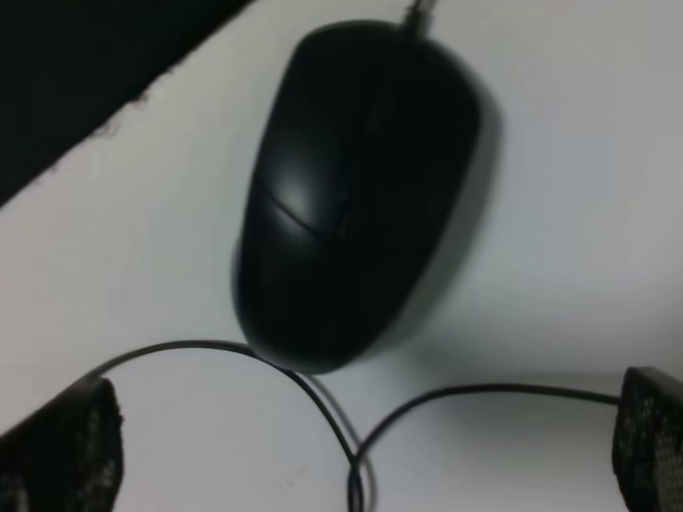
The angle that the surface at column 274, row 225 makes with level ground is 25°.
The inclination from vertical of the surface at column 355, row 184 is 77°.
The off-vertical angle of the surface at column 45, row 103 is 82°.
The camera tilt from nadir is 15°.
